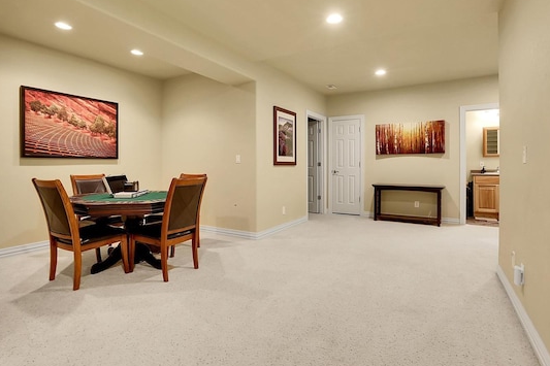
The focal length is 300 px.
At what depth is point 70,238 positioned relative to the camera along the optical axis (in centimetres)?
239

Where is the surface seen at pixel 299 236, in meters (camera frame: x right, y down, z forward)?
(0.34, 0.76, 4.39)

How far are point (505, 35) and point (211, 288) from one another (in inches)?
126

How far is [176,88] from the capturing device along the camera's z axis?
191 inches

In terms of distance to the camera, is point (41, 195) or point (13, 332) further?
point (41, 195)

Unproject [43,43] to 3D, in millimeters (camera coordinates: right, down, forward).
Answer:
(-2670, -1608, 3305)

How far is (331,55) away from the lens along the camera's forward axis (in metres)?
4.00

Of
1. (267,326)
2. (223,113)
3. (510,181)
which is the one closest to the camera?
(267,326)

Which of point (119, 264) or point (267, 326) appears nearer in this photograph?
point (267, 326)

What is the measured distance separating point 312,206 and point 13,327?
535cm

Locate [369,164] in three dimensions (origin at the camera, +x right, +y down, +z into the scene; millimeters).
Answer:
(1843, -373, 6068)

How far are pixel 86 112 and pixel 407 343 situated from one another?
4.29m

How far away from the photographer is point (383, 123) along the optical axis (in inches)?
231

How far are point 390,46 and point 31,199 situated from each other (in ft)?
15.4

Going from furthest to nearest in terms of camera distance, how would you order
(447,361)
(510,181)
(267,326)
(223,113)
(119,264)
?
(223,113) > (119,264) > (510,181) > (267,326) > (447,361)

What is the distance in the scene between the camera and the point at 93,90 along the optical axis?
3979 mm

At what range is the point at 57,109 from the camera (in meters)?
3.57

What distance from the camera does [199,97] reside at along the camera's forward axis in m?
4.63

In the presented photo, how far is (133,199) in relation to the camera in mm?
2738

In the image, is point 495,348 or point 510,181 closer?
point 495,348

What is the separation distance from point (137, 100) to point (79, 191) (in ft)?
6.04

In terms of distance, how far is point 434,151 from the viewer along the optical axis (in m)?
5.45

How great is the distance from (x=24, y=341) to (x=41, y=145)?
259 centimetres
